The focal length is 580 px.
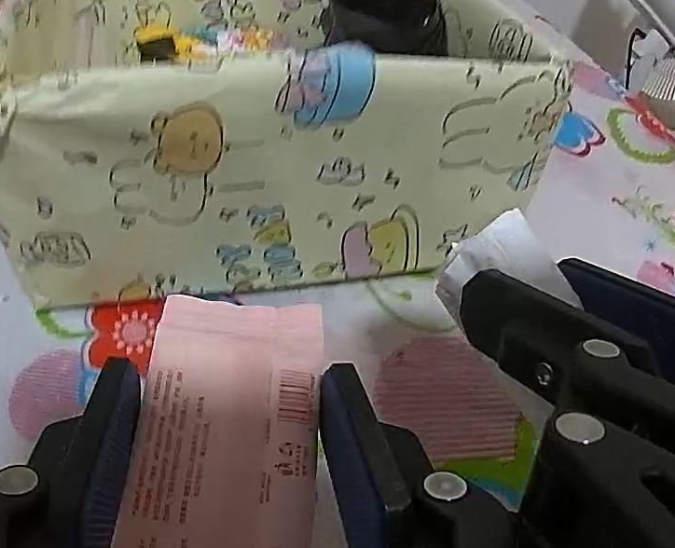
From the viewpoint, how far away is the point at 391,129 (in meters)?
0.170

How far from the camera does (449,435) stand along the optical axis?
19.3 centimetres

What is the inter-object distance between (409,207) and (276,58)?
2.97 inches

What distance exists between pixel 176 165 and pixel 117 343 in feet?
0.248

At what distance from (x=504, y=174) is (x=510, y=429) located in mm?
91

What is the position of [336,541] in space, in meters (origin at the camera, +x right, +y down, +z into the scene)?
(0.003, 0.081, 0.162)

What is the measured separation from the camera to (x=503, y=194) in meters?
0.212

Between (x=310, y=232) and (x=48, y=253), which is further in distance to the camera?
(x=310, y=232)

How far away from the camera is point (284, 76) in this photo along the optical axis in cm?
14.6

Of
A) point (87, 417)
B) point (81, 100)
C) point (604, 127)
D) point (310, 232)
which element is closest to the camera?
point (87, 417)

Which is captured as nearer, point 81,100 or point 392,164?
point 81,100

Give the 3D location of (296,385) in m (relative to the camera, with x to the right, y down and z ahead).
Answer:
(-0.009, 0.025, 0.125)

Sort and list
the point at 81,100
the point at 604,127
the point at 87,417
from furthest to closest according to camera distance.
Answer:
the point at 604,127 → the point at 81,100 → the point at 87,417

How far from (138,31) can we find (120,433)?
0.225m

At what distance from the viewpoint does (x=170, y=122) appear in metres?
0.142

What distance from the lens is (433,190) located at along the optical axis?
0.197 metres

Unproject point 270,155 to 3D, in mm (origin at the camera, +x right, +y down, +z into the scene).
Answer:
(-19, -34, 164)

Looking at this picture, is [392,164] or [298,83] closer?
[298,83]

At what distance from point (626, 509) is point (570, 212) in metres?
0.256

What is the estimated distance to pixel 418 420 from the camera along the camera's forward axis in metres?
0.195

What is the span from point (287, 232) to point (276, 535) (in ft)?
0.361

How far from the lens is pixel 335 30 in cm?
19.4

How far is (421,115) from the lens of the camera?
169 mm
